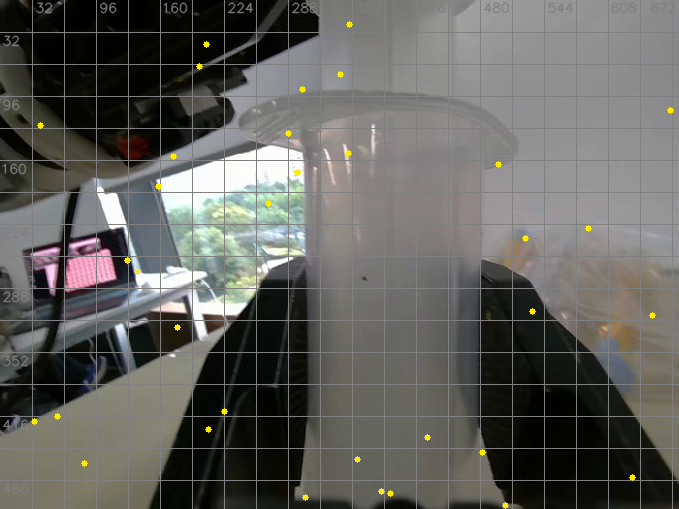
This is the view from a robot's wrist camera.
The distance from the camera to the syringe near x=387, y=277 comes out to 76 mm.
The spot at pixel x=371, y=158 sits 75 mm from the camera.
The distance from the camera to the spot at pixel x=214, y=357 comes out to 65 mm.
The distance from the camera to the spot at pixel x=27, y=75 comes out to 118 mm.
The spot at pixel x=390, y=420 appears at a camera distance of 78 mm.
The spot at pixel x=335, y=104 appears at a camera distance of 74 mm.
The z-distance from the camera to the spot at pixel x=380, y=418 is 79 mm.
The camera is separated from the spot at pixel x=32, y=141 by 145 mm.
